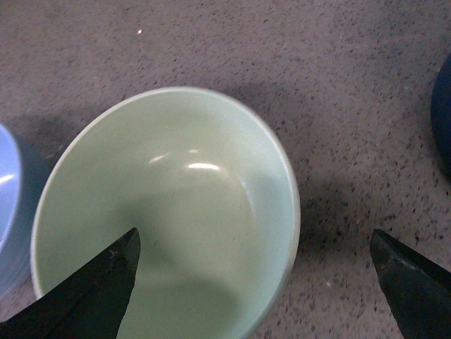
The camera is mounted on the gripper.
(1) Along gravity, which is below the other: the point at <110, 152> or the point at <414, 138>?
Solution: point at <414, 138>
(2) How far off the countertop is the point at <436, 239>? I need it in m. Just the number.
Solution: 0.000
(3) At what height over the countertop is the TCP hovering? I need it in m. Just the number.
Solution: 0.061
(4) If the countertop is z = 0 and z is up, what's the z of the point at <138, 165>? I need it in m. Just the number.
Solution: 0.021
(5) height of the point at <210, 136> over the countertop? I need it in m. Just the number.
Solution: 0.026
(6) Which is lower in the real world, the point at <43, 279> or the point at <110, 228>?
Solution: point at <110, 228>
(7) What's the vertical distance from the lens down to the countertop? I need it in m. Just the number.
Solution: 0.162
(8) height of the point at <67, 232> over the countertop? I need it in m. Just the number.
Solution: 0.041
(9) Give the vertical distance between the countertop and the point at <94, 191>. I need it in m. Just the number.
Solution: 0.035
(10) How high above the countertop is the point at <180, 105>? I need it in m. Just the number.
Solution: 0.052
